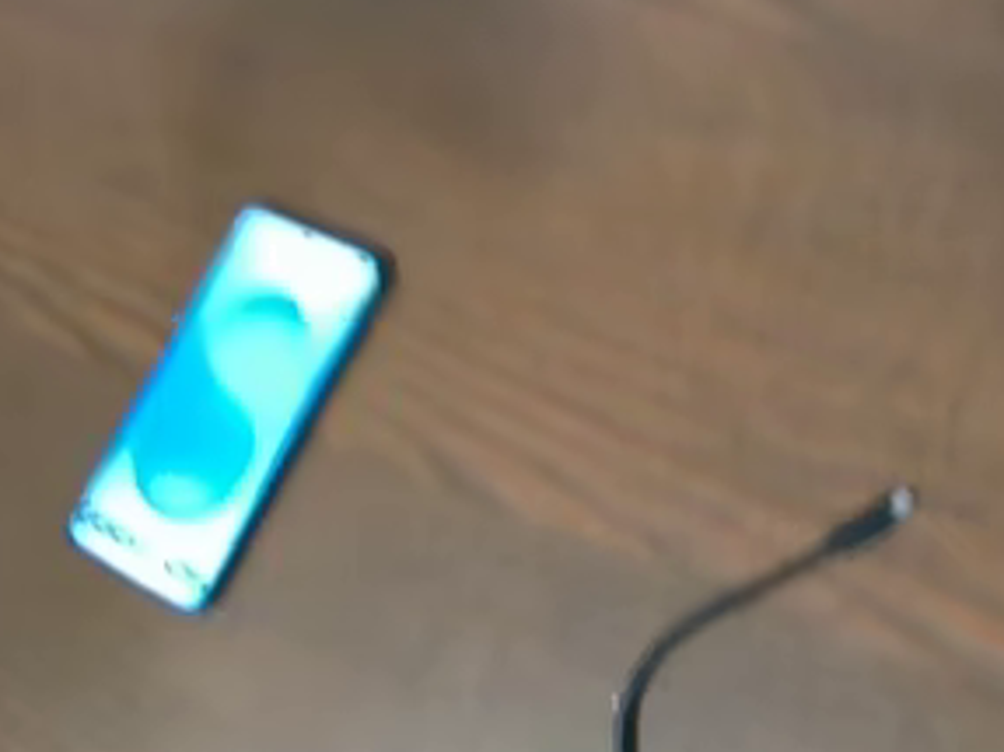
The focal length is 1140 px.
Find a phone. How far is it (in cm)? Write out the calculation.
Location: (271, 323)
Opposite edges: (129, 577), (324, 233)
Size in pixels = √((324 − 129)² + (577 − 233)²) = 395 px
Real size ≈ 15.6 cm
Distance = focal length × real size / size in pixels = 1140 × 15.6 / 395 = 45.0 cm
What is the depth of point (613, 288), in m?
0.435
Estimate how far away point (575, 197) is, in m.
0.447
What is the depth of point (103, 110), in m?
0.510
